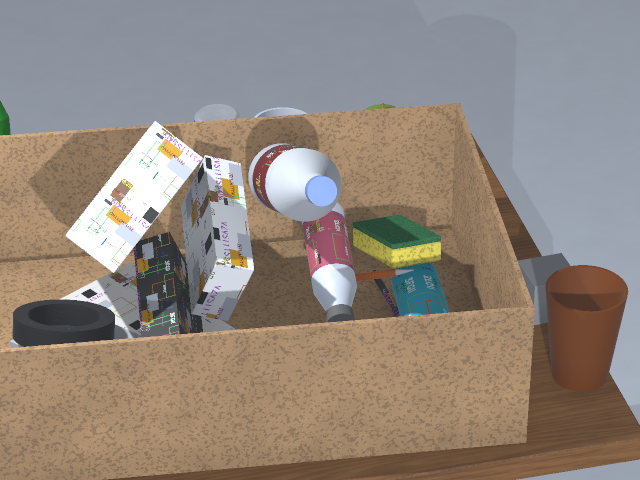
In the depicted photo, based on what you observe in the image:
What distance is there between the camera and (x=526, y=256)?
2554 millimetres

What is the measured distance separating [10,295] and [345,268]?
1.270 feet

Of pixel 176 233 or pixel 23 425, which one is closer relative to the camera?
pixel 23 425

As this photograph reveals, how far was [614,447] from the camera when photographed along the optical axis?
7.479 ft

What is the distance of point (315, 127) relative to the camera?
8.182 feet

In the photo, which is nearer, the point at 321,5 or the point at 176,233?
the point at 176,233

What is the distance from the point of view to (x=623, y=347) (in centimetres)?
376.0

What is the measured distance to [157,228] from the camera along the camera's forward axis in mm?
2542

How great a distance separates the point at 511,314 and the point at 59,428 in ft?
1.51

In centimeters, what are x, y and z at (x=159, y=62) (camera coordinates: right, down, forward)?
(-33.2, -36.7, 456.8)

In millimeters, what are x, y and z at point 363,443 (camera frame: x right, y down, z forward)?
(44, 207, 2248)

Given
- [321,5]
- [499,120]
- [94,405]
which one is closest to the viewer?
[94,405]

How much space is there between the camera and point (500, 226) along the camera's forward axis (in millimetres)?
2301

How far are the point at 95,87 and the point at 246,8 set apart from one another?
44.8 cm

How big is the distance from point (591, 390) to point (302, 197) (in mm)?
381

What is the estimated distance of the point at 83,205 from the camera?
2511 millimetres

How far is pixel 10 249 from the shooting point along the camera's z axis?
253.1 centimetres
